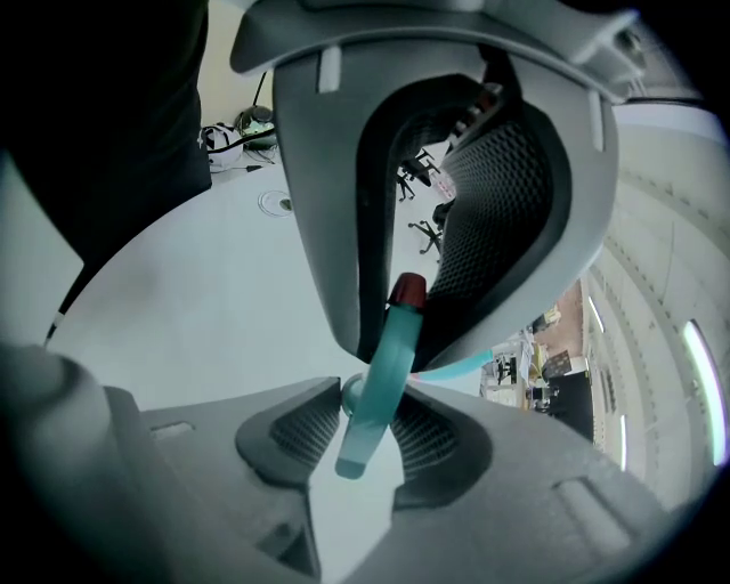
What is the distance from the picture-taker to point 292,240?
249 mm

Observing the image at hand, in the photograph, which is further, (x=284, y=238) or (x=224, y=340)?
(x=284, y=238)

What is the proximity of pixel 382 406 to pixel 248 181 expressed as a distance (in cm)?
35.9

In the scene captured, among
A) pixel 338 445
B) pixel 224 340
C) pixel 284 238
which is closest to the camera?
pixel 224 340

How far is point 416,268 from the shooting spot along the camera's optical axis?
1786mm

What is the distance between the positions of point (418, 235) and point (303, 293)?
207.6 centimetres

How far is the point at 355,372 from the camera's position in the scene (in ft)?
0.790

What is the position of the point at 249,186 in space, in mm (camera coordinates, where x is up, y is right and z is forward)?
(181, -199, 229)

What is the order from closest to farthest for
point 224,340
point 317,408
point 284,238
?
point 317,408 < point 224,340 < point 284,238

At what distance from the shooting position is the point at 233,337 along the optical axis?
0.551 feet

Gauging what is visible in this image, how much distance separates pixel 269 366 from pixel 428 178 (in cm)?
242.6

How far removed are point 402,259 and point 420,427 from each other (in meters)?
1.697

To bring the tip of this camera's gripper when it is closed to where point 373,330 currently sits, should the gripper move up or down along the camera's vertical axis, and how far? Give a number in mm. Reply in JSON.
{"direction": "up", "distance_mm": 37}

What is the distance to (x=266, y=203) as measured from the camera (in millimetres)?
238

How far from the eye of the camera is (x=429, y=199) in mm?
2819

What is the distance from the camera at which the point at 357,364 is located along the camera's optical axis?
0.814 feet

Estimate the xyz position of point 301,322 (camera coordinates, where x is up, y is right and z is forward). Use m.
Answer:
(-0.039, -0.088, 0.222)

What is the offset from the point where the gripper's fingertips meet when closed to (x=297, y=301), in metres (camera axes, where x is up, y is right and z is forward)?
(0.042, -0.089, 0.120)

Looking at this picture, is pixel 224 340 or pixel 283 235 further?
pixel 283 235

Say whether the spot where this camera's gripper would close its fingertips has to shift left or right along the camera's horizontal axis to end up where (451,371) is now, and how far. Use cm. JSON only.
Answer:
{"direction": "right", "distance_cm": 14.2}

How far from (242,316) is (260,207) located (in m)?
0.174

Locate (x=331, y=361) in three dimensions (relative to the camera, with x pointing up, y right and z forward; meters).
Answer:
(-0.093, -0.050, 0.227)

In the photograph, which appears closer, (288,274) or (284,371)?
(284,371)

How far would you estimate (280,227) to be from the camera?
243mm

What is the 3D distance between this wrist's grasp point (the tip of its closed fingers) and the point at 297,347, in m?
0.132

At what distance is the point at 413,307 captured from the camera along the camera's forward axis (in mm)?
79

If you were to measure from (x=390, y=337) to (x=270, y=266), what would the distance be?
212 millimetres
